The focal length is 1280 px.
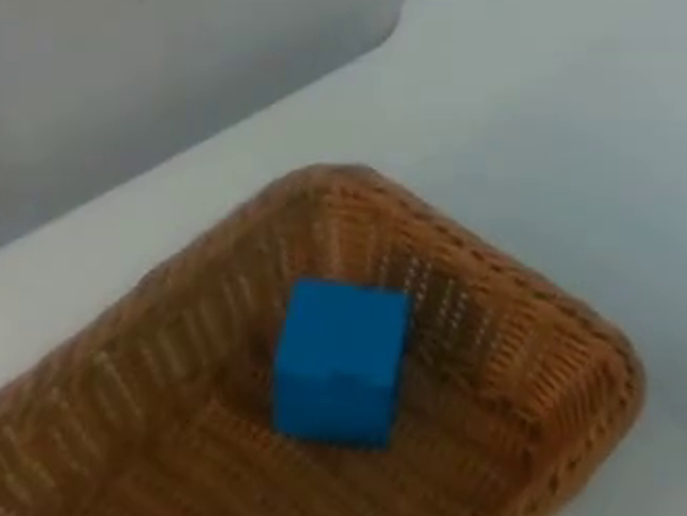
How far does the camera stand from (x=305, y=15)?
730 millimetres

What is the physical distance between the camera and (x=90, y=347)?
1.688ft

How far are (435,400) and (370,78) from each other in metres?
0.23

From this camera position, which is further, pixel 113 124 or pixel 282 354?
pixel 113 124

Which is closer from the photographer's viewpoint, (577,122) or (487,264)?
(487,264)

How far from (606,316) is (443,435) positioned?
0.11 meters

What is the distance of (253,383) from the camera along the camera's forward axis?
1.867 ft

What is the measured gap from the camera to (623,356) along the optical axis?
1.688 ft

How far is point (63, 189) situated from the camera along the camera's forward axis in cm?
68.1

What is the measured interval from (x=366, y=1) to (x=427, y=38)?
1.67 inches

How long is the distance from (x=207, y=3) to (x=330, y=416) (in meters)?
0.25

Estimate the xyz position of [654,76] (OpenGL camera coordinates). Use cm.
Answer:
(17.3, 10.0, -72.7)

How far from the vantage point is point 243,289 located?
567 mm

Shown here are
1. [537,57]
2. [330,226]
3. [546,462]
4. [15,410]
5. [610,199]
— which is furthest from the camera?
[537,57]

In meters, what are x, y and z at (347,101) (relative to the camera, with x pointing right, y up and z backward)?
(0.002, 0.085, -0.712)

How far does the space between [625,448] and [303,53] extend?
0.31 meters

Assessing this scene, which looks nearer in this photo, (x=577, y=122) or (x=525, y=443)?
(x=525, y=443)

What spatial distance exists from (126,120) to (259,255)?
154 millimetres

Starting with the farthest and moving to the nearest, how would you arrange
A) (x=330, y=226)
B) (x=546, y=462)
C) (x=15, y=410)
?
(x=330, y=226)
(x=546, y=462)
(x=15, y=410)

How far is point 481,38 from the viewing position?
74.8 cm

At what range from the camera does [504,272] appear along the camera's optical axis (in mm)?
541

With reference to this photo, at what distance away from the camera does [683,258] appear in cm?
63.6

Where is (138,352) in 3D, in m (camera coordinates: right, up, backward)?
(-0.085, -0.039, -0.534)
